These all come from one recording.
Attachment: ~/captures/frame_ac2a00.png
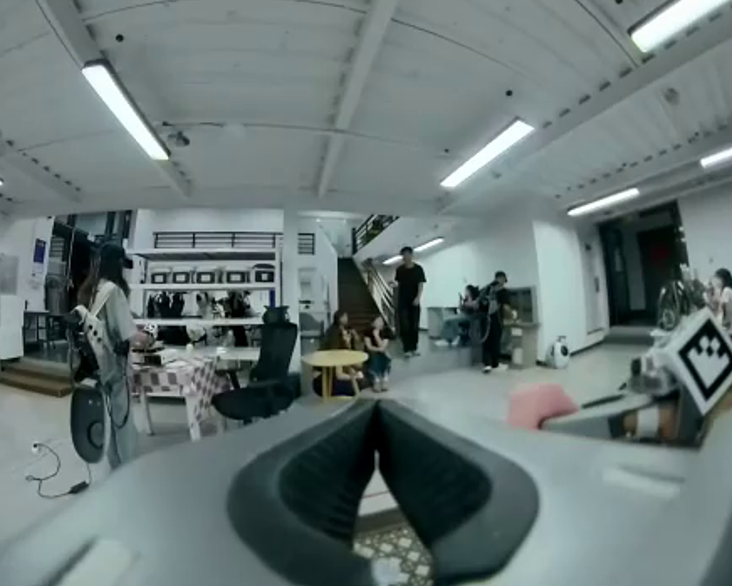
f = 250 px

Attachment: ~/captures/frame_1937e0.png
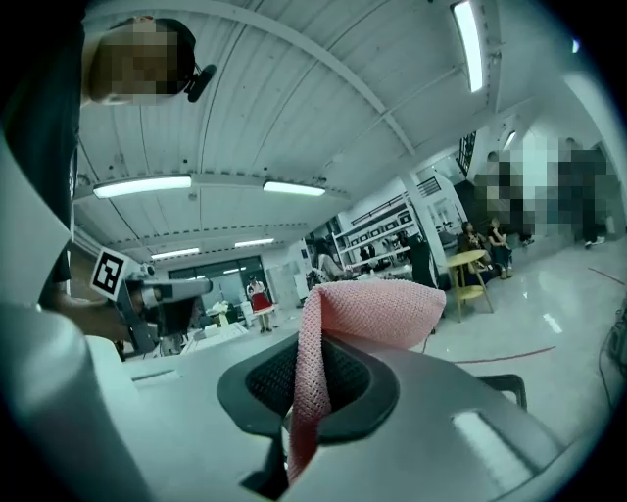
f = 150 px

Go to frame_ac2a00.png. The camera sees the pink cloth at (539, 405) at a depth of 0.2m.
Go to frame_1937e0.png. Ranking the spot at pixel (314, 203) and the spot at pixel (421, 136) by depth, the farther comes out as the spot at pixel (314, 203).
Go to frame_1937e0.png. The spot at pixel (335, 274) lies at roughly 1.9m from the camera.
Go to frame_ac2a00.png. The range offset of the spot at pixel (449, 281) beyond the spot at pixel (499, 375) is 2.0m.
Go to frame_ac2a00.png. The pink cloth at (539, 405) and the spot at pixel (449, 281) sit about 5.5m from each other.
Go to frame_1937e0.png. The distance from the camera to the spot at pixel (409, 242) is 1.8m.
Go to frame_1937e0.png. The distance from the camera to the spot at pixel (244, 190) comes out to 2.4m.
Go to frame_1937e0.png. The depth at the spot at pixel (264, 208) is 3.2m.
